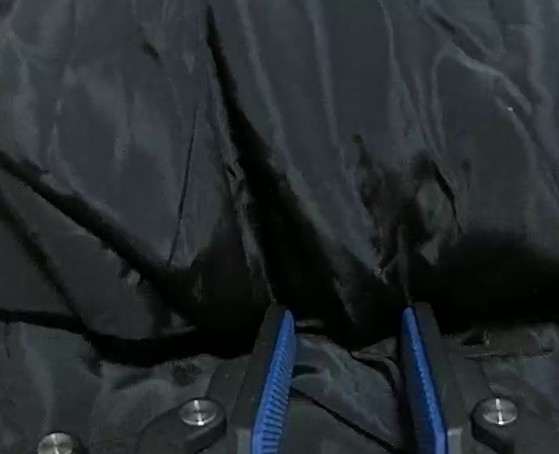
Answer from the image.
Operator: The point at (514, 133) — depth?
Robot: 0.096 m.
Operator: The point at (209, 82) — depth?
Robot: 0.103 m.
Operator: Could you estimate how far the point at (448, 209) is from the camera?
Robot: 0.099 m.
Operator: How far is the point at (439, 217) from where the picture was taken?
Robot: 0.099 m.
Operator: Checking: how far is the point at (533, 248) from my camera right now?
Robot: 0.095 m.
Operator: Find the depth of the point at (442, 139).
Robot: 0.100 m.
Operator: What's the camera depth reading for the point at (460, 196)?
Robot: 0.098 m.
